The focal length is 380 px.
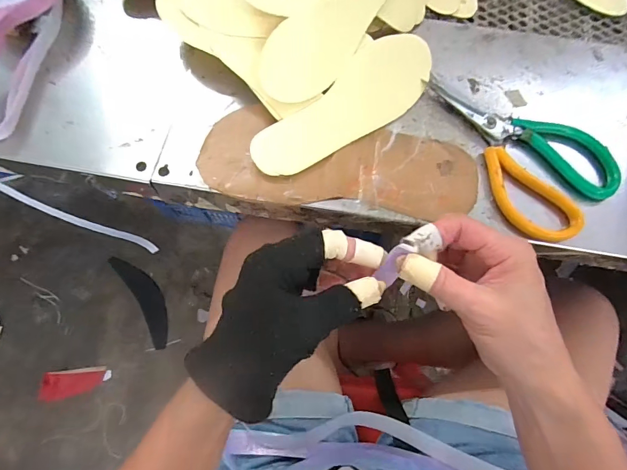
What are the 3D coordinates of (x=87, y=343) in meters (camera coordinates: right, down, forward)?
(-0.610, 0.294, 1.016)

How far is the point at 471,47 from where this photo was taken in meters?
0.39

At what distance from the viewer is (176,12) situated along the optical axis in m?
0.36

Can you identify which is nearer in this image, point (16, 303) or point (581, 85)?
point (581, 85)

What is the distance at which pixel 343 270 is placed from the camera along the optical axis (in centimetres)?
27.9

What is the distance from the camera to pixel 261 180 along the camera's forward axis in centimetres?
34.2

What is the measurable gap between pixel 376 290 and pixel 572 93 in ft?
1.03

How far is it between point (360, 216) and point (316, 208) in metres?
0.04

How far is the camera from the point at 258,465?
361mm

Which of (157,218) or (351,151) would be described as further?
(157,218)

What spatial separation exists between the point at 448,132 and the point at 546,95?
10.9 centimetres

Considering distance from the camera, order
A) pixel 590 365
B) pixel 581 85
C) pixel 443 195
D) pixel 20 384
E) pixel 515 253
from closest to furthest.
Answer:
1. pixel 515 253
2. pixel 443 195
3. pixel 581 85
4. pixel 590 365
5. pixel 20 384

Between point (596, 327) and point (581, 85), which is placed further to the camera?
point (596, 327)

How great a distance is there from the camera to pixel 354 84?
1.171 feet

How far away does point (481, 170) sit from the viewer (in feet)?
1.13

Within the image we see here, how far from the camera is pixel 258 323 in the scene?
0.21 meters

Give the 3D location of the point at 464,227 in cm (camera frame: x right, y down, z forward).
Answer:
(9.7, -0.5, 24.1)

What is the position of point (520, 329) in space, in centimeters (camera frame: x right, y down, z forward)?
(12.1, 5.5, 21.9)

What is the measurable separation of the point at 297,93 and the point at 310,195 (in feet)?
0.32

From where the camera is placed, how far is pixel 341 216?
343 millimetres

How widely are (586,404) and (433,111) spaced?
0.872ft

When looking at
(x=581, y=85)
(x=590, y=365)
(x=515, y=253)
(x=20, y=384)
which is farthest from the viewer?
(x=20, y=384)

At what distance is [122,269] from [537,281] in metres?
1.06
